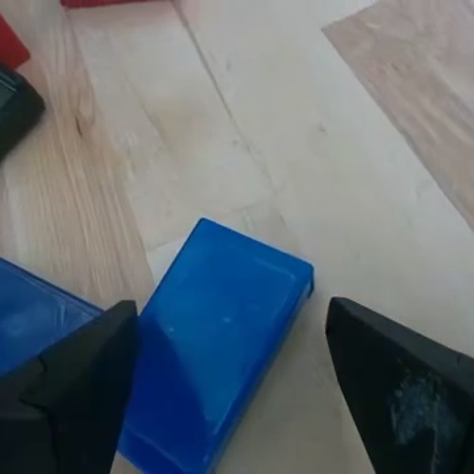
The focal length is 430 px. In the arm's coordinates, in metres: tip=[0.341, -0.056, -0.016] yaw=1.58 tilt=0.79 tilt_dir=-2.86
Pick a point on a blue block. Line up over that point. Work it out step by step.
Blue block: at (215, 342)
Where the gripper would land: (236, 315)
Error right in the picture ≈ -0.003 m
Error up in the picture ≈ -0.009 m
Picture right, in the arm's axes = (cos(yaw), sin(yaw)) = (cos(1.58), sin(1.58)) = (-0.009, 1.000)
Picture up, in the arm's axes = (-sin(yaw), cos(yaw)) = (-1.000, -0.009)
Move = error right · picture right + error up · picture up = -0.003 · (-0.009, 1.000) + (-0.009) · (-1.000, -0.009) = (0.009, -0.003) m
Goal = tip + move = (0.341, -0.056) + (0.009, -0.003) = (0.350, -0.059) m
Distance to move = √(0.009² + (-0.003)²) = 0.009 m
Lined up already (within 0.02 m)? 0.009 < 0.02, so yes
